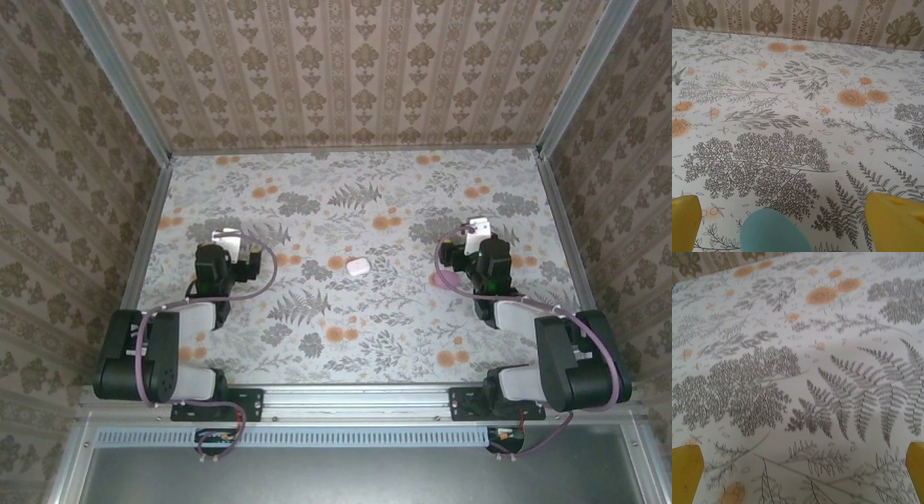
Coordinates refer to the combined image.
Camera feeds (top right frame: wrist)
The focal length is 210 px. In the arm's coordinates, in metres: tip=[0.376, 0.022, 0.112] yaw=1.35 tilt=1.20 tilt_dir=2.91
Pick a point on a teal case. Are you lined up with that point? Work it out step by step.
Teal case: at (774, 232)
Spot straight below the gripper: (779, 246)
Gap right in the picture ≈ -0.003 m
Gap up in the picture ≈ 0.009 m
Picture right, in the arm's axes = (cos(yaw), sin(yaw)) = (cos(1.35), sin(1.35)) = (0.219, 0.976)
Picture up, in the arm's axes = (-sin(yaw), cos(yaw)) = (-0.976, 0.219)
Move = gap right × picture right + gap up × picture up = -0.003 × (0.219, 0.976) + 0.009 × (-0.976, 0.219) = (-0.009, -0.001) m
Target = tip + move = (0.376, 0.022) + (-0.009, -0.001) = (0.367, 0.021) m
Distance to move = √((-0.009)² + (-0.001)²) = 0.009 m
Lined up (within 0.02 m)? 0.009 < 0.02, so yes
